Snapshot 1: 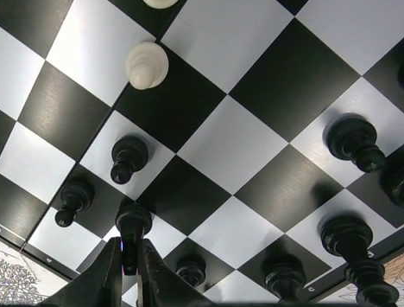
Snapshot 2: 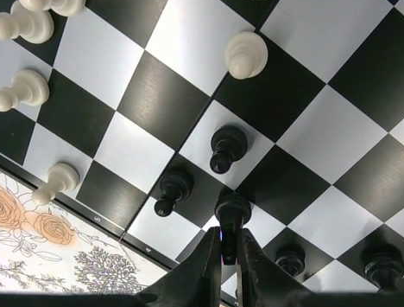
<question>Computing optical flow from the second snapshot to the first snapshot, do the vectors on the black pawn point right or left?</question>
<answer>left</answer>
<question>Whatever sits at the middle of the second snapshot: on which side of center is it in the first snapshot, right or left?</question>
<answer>left</answer>
